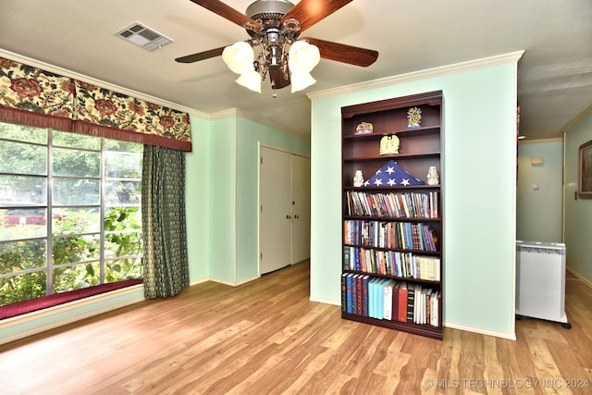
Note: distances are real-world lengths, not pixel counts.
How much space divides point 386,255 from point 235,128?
8.32 ft

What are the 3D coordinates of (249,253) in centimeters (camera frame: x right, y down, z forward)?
(-67, 79, 421)

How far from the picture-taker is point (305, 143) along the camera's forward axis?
5.55 m

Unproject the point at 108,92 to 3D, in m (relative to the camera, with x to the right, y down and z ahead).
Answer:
(-1.93, -1.09, 3.04)

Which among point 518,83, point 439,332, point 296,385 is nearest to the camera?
point 296,385

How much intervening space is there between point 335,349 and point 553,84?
338 centimetres

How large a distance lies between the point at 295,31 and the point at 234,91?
191 centimetres

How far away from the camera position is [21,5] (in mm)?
1817

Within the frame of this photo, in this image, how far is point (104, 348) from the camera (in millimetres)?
2371

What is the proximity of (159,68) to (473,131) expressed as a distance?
9.48 feet

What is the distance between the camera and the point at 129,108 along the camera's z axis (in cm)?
321

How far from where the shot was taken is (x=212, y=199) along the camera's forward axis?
4.24 m

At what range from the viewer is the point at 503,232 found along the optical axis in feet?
8.27

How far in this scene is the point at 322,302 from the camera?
3352 millimetres

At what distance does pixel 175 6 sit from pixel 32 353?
2.75 m

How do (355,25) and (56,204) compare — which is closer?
(355,25)

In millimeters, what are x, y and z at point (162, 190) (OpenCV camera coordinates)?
(-1598, -88, 3537)

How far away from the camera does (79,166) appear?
302 centimetres

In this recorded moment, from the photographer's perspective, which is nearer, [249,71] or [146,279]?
[249,71]

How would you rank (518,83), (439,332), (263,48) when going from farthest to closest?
(518,83), (439,332), (263,48)

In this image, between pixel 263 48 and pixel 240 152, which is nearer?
pixel 263 48

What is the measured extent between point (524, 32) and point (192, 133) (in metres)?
3.60

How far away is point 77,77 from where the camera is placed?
2.78 meters
